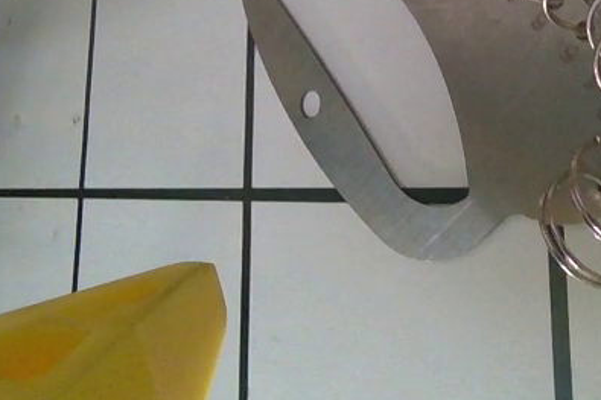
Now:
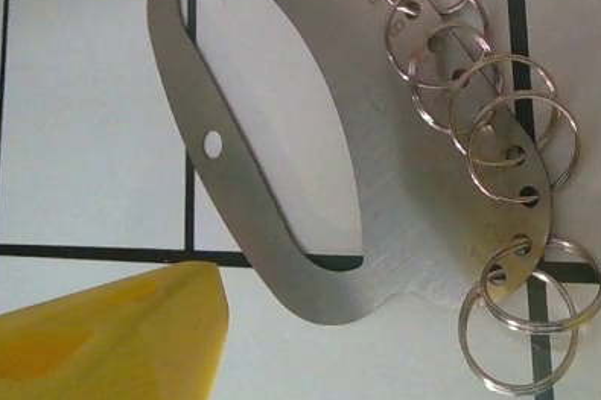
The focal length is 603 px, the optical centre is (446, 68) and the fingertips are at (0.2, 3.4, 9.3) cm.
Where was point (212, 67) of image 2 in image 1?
[307, 33]
